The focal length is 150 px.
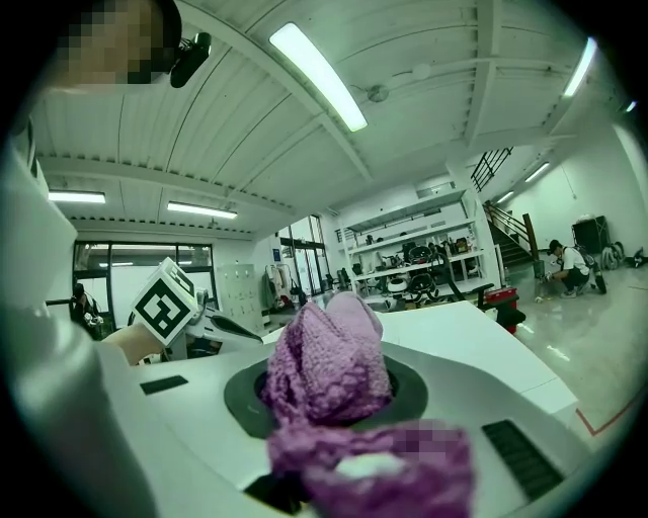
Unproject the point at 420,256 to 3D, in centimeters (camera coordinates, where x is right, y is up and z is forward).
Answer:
(124.5, 5.3, 186.7)

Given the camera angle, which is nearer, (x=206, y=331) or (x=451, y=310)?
(x=206, y=331)

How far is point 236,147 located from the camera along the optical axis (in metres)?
1.482

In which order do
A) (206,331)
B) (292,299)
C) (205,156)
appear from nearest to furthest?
1. (206,331)
2. (205,156)
3. (292,299)

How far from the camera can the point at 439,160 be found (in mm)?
1960

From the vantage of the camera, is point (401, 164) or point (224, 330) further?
point (401, 164)

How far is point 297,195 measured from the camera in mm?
3034

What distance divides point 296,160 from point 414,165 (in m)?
1.988

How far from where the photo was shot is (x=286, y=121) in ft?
4.417

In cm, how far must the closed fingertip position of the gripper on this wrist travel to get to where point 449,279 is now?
132.1

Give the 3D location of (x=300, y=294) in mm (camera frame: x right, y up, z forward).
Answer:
(-970, -1218, 5253)

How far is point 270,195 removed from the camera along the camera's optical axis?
281.6 centimetres

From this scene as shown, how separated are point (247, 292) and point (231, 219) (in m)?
1.909

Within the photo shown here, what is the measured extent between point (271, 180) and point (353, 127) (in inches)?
64.62

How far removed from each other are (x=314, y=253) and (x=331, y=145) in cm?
474.3

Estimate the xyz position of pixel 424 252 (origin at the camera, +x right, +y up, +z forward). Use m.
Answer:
(1.285, 0.106, 1.830)

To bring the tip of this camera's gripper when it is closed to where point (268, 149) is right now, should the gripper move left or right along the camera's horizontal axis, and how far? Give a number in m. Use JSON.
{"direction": "left", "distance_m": 0.772}

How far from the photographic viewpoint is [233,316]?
320.0 cm

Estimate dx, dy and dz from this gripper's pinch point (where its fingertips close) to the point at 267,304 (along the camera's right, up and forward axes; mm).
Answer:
(-1798, -1264, 4228)

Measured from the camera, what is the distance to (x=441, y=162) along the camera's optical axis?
1975 mm

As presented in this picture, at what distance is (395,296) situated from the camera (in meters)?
1.944

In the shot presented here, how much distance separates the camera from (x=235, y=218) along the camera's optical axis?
327.3 cm

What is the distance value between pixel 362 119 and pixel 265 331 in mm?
4470

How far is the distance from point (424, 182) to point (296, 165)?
264.38 inches

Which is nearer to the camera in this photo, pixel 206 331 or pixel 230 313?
pixel 206 331

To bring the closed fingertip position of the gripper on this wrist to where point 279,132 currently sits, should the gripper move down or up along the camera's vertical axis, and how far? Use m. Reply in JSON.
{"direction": "up", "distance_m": 1.588}

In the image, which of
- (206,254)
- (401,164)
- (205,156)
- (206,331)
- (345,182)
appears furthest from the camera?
(206,254)
